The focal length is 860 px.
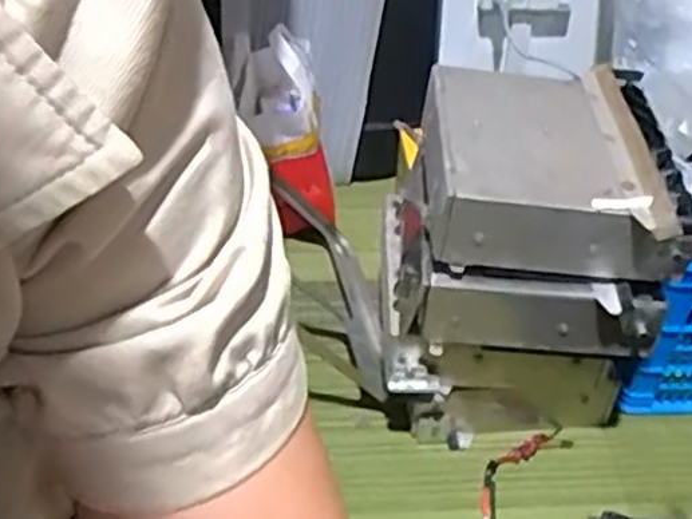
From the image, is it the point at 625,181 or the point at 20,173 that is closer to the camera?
the point at 20,173

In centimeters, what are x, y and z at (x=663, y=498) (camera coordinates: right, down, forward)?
(39.3, 29.6, 105.5)

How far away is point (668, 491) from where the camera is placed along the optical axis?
1.06 m

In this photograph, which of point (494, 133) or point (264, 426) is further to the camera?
point (494, 133)

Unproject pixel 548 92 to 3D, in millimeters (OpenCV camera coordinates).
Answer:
(237, -195, 1004)

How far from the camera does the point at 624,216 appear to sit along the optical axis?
0.84m

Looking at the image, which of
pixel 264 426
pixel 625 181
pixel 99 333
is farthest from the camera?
pixel 625 181

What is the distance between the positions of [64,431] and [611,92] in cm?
92.1

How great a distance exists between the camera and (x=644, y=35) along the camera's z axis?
58.49 inches

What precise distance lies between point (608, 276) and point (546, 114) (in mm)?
195

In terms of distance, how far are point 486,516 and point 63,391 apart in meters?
0.88

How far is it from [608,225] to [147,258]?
714 millimetres

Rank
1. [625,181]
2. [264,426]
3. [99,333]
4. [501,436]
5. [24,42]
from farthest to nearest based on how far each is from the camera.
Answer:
[501,436] > [625,181] > [264,426] > [99,333] > [24,42]

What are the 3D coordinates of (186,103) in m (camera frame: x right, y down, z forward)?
(-0.039, -0.038, 0.212)

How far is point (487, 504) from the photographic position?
103.2 centimetres

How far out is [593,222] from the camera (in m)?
0.85

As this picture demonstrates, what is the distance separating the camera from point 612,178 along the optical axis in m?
0.89

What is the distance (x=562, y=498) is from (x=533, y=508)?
1.69 inches

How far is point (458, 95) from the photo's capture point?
98.5 cm

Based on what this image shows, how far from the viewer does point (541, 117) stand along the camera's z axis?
94.2 cm

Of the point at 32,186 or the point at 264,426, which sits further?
the point at 264,426

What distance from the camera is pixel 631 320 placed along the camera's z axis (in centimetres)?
89.4

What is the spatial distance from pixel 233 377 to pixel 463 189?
0.64m
